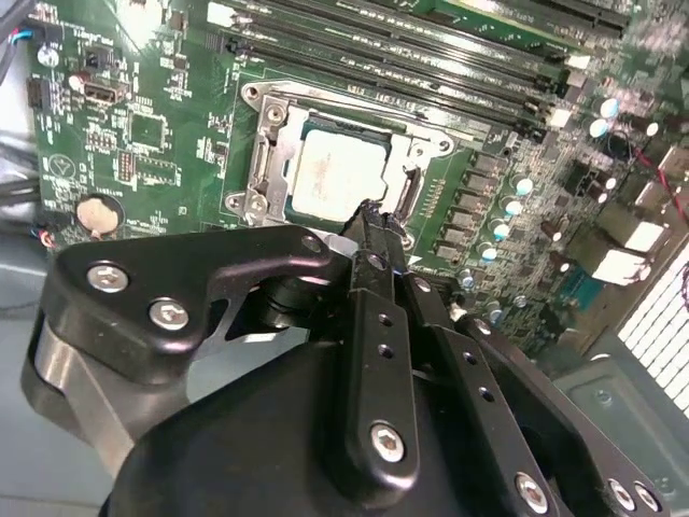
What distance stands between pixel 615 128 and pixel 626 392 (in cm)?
12.8

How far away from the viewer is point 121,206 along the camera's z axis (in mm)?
220

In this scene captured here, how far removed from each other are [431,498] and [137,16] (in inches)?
7.97

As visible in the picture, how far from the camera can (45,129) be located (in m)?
0.199

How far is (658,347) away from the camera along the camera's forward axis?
20.1 centimetres

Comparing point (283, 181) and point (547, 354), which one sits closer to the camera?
point (283, 181)

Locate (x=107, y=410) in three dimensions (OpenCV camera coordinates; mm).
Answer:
(-35, 23, 63)

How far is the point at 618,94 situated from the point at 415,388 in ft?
0.621

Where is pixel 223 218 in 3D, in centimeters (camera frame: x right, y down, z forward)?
(-6.3, -2.0, 22.5)

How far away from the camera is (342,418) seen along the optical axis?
0.065 m

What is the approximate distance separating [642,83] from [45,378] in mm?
247

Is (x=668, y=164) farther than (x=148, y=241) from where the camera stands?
Yes

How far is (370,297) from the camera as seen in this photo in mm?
97

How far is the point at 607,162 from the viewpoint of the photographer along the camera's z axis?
214 millimetres

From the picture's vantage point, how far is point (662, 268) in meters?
0.206

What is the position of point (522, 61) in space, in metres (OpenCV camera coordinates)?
(0.080, -0.086, 0.187)

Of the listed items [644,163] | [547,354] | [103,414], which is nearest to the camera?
[103,414]

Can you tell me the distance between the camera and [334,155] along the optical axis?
0.659 feet

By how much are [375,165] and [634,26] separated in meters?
0.126

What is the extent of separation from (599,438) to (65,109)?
0.236m

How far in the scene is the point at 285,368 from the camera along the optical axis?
3.00 inches

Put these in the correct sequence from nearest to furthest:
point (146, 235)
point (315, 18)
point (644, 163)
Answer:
point (315, 18)
point (644, 163)
point (146, 235)
